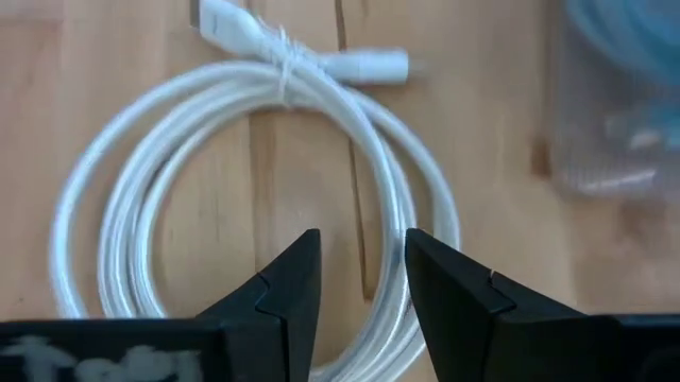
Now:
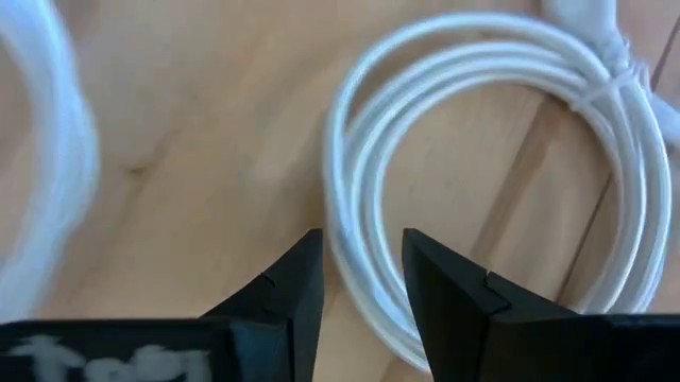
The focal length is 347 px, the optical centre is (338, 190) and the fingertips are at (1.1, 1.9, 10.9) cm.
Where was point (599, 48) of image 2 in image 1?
[260, 55]
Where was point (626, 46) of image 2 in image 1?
[281, 37]
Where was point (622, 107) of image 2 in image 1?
[302, 84]
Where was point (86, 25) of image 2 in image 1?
out of view
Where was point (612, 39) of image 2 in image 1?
[263, 43]
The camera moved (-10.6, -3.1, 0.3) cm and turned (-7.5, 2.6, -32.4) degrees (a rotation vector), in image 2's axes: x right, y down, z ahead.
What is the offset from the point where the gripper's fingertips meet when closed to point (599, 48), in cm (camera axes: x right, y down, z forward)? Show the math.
Same point in image 1: (260, 55)
Lens distortion: small
Without the rotation = (260, 55) rotated by (7.5, -2.6, 32.4) degrees = (343, -27)
Disparity in x = 343 − 599 = -256 px
Pixels from centre = 343 − 338 = 5 px
Depth = (focal length × move right − pixels from centre × move ahead) ÷ disparity = (347 × (-10.6) − 5 × 0.3) ÷ (-256) = (-3678.2 − 1.5) ÷ (-256) = -3679.7 ÷ (-256) = 14.4 cm
Right of the camera ≈ 11.0 cm
Down from the camera ≈ -6.0 cm
Offset = (right, down, depth) − fingertips = (11.0, -6.0, 14.4) − (1.1, 1.9, 10.9) = (9.9, -7.9, 3.5) cm
Between the fingers? no
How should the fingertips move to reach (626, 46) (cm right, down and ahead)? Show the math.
Same point in image 1: (281, 37)
Lens distortion: small
Without the rotation = (281, 37) rotated by (7.5, -2.6, 32.4) degrees = (372, -31)
Disparity in x = 372 − 626 = -254 px
Pixels from centre = 372 − 338 = 34 px
Depth = (focal length × move right − pixels from centre × move ahead) ÷ disparity = (347 × (-10.6) − 34 × 0.3) ÷ (-254) = (-3678.2 − 10.2) ÷ (-254) = -3688.4 ÷ (-254) = 14.5 cm
Right of the camera ≈ 12.2 cm
Down from the camera ≈ -6.1 cm
Offset = (right, down, depth) − fingertips = (12.2, -6.1, 14.5) − (1.1, 1.9, 10.9) = (11.1, -8.0, 3.6) cm
Between the fingers? no
